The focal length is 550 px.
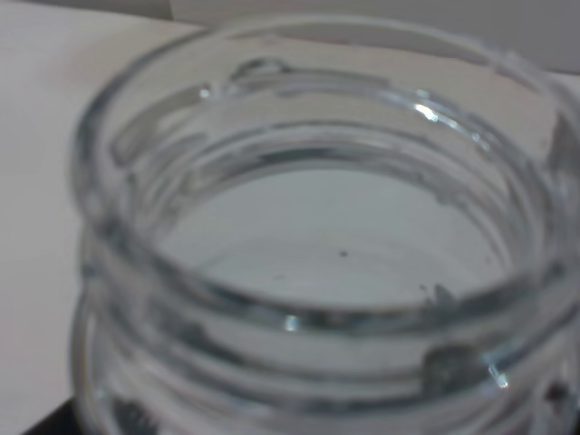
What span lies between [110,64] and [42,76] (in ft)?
0.17

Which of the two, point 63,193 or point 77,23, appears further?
point 77,23

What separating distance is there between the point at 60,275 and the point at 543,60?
348 millimetres

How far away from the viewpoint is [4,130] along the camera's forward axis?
1.297 feet

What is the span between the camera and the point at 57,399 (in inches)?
9.79

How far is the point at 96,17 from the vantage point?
499 millimetres

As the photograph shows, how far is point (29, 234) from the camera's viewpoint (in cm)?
32.1

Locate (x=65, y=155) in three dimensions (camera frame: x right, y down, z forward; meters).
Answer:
(-0.151, -0.042, 0.371)

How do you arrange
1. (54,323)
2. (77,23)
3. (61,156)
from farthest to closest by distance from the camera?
(77,23) > (61,156) > (54,323)

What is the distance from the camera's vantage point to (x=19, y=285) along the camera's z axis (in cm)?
29.4

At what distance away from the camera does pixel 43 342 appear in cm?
26.9

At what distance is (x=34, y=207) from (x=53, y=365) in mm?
116

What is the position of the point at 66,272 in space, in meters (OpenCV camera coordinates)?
(-0.121, 0.029, 0.300)

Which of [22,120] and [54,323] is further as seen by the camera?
[22,120]

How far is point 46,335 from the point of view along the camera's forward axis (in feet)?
0.89

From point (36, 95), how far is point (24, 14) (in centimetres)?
13.4

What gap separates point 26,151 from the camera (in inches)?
14.86

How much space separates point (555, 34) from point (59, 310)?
1.168 ft

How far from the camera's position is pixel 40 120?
403 millimetres

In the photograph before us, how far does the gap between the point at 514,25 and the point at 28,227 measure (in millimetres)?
343

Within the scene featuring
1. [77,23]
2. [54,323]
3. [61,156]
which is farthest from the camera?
[77,23]

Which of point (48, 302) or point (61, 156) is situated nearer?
point (48, 302)

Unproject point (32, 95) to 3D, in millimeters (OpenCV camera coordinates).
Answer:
(-198, -93, 425)
